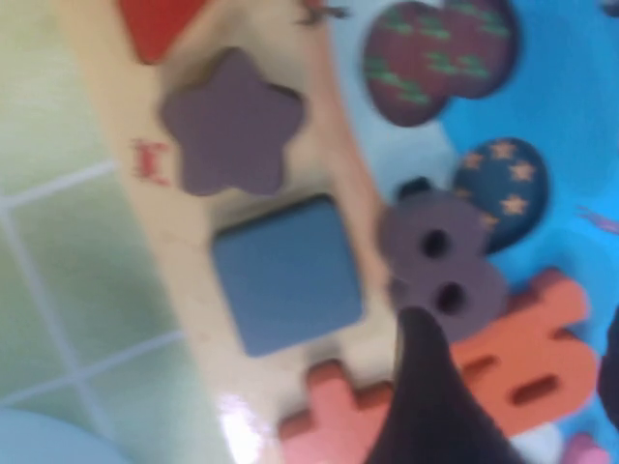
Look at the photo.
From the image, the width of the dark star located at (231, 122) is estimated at 3.1 cm.
